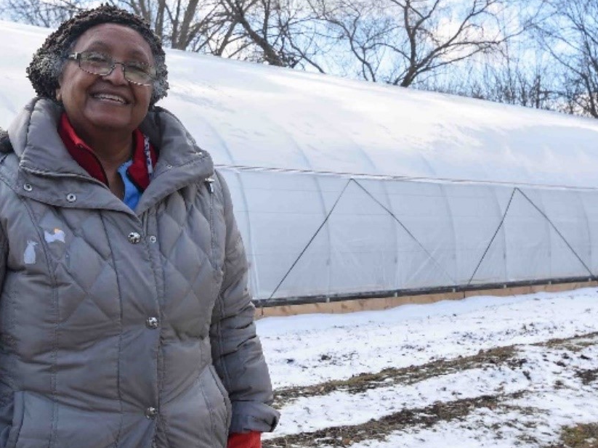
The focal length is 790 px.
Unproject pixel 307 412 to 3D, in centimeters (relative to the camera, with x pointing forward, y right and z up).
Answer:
(608, 7, -145)

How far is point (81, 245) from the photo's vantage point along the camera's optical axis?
73.3 inches

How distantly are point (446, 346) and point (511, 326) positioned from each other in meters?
1.81

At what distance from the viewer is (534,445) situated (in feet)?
17.9

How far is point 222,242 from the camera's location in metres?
2.19

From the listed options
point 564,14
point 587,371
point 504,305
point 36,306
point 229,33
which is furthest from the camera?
point 564,14

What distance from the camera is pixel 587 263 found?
1535 centimetres

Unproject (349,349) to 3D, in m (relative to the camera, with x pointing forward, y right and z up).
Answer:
(8.65, 0.55, -1.37)

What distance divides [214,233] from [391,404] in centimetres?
454

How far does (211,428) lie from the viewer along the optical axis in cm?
204

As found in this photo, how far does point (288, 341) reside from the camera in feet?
29.6

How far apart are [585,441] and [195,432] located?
4375 millimetres

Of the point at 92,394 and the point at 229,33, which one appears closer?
the point at 92,394

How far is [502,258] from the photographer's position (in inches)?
547

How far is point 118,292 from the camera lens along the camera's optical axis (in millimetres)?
1870

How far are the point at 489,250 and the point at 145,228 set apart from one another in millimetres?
12331

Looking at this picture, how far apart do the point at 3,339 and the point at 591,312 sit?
11.2 m

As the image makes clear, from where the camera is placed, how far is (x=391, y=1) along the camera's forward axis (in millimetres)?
31980

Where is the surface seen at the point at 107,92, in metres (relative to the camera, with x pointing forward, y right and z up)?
(2.05, -0.49, 0.34)

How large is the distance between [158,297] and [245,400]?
0.54 meters

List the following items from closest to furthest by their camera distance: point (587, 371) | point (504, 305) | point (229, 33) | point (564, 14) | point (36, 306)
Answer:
1. point (36, 306)
2. point (587, 371)
3. point (504, 305)
4. point (229, 33)
5. point (564, 14)

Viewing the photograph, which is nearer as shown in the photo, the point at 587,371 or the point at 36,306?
the point at 36,306

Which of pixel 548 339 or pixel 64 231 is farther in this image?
pixel 548 339
